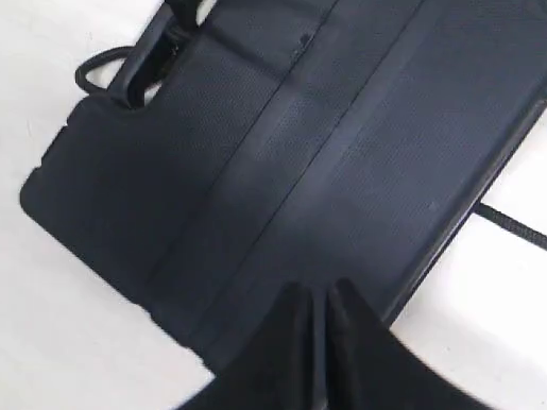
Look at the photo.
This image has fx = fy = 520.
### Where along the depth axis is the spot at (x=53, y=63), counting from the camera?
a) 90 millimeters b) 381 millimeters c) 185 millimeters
b)

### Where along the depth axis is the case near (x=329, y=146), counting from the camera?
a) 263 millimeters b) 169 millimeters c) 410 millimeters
a)

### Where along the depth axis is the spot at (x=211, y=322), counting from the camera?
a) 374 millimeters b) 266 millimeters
b)

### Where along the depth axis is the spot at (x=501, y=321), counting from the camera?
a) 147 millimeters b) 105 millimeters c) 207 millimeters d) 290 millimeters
d)

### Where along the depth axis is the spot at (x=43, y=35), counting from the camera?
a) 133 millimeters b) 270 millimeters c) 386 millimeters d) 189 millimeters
c)

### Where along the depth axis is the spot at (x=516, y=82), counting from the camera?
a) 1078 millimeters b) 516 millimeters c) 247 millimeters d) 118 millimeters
c)

